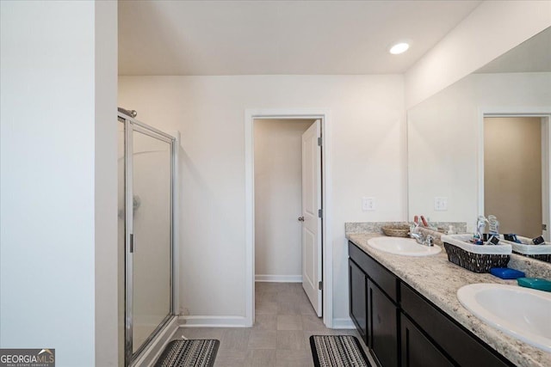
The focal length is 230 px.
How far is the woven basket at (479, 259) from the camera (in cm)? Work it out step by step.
Endpoints: (443, 246), (510, 259)
True size ≈ 34.7 cm
Size in pixels = √((510 − 443)² + (259 − 246)²) = 68 px
Distance = focal length × true size / size in pixels = 230 × 34.7 / 68 = 117.4 cm
